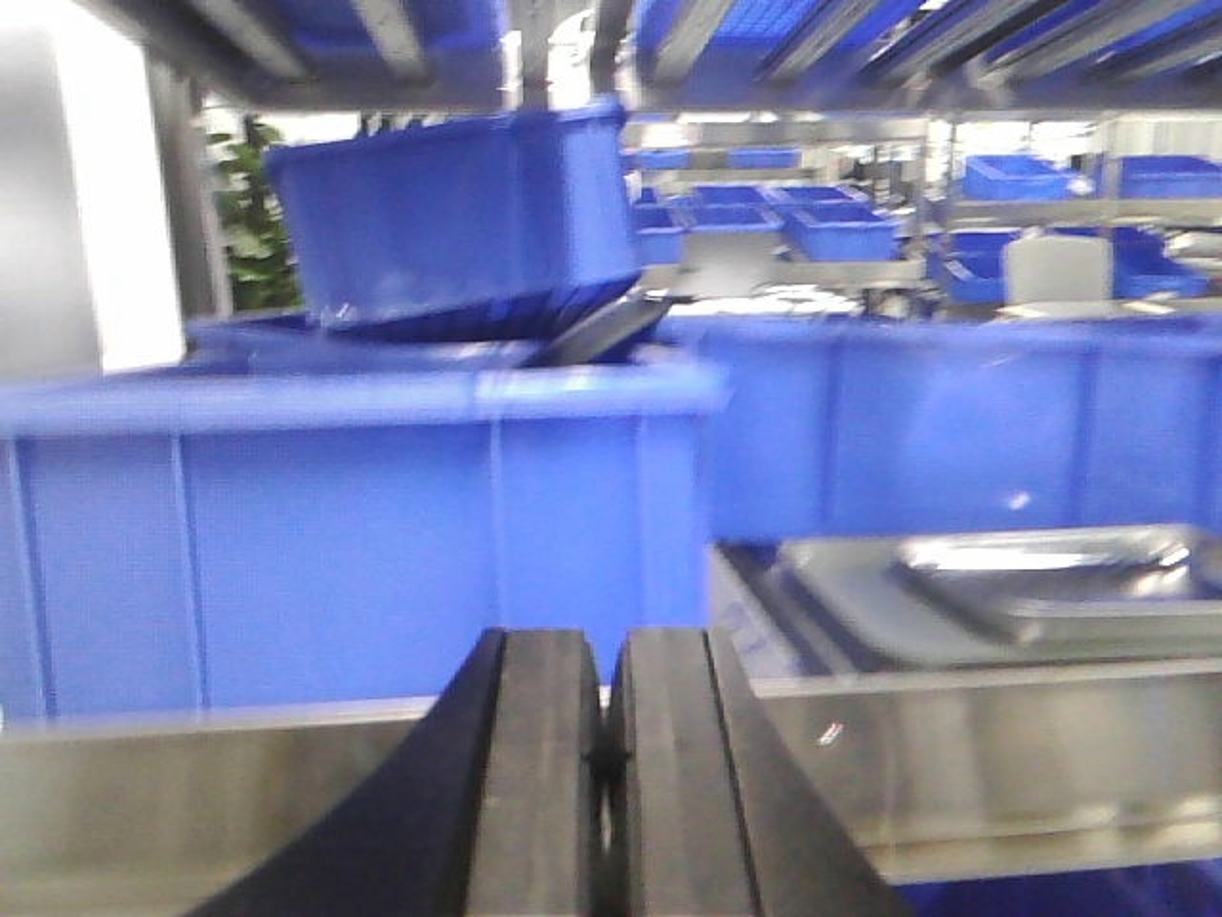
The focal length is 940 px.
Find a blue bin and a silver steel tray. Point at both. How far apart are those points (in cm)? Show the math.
Blue bin: at (472, 228), depth ≈ 93.4 cm
Silver steel tray: at (1142, 583), depth ≈ 66.7 cm
Gap in the image plane ≈ 58.8 cm
Depth gap = 93.4 - 66.7 = 26.7 cm
Straight-line distance = sqrt(gap in the image plane^2 + depth gap^2) = sqrt(58.8^2 + 26.7^2) = 64.6 cm
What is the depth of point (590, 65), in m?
1.214
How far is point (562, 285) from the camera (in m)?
0.942
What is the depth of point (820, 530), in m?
0.736
